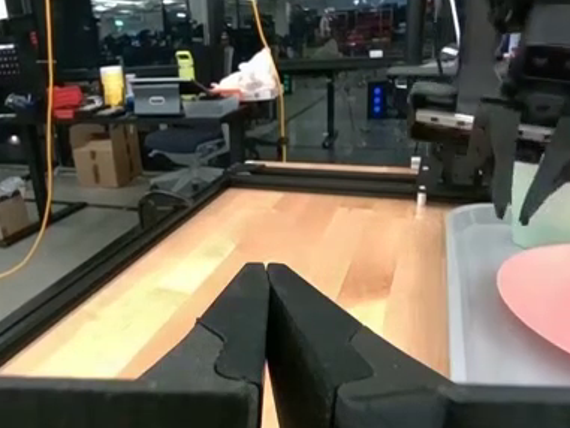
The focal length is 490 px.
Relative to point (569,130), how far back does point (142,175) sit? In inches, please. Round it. 141 inches, approximately.
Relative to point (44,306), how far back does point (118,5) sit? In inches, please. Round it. 116 inches, approximately.
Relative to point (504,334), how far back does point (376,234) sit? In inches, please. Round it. 8 inches, approximately.
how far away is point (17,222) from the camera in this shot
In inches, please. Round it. It's roughly 108 inches from the lens.
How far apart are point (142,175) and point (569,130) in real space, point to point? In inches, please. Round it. roughly 151 inches
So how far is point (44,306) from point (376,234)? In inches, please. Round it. roughly 16 inches
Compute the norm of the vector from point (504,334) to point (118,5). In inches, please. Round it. Approximately 144 inches.
